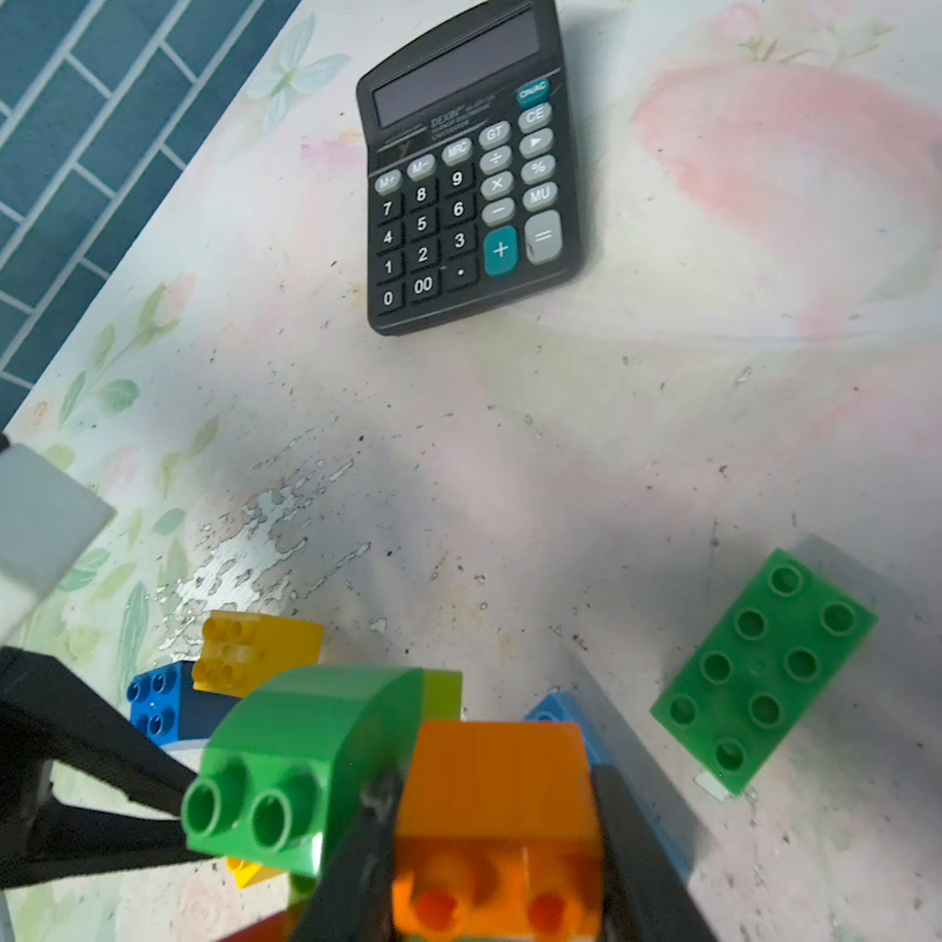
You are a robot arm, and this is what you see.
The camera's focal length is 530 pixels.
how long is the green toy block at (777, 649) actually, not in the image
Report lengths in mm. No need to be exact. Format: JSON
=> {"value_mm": 64}
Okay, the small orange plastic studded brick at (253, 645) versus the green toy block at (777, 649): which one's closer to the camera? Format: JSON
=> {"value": "green toy block"}
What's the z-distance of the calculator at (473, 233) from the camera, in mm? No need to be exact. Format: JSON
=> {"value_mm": 272}
